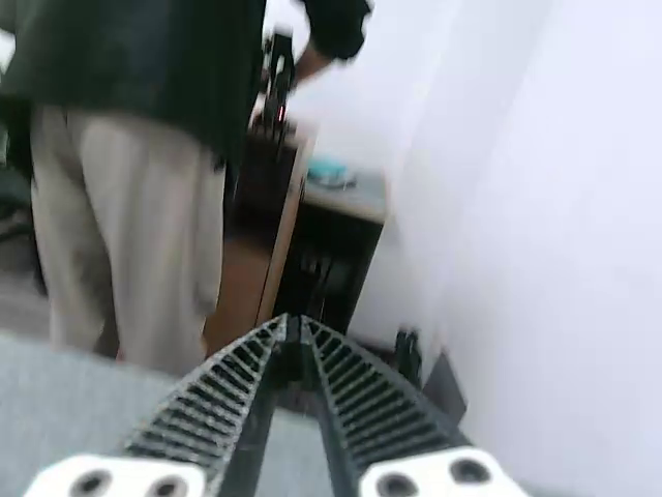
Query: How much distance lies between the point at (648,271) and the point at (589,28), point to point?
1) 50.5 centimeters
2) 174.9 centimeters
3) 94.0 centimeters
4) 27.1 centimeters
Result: 1
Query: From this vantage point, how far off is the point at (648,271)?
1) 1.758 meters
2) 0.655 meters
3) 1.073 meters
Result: 2
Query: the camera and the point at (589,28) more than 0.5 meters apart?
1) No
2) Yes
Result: 2
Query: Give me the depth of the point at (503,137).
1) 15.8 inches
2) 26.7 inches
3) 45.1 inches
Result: 3
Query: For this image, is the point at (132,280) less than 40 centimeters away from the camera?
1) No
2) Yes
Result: 1
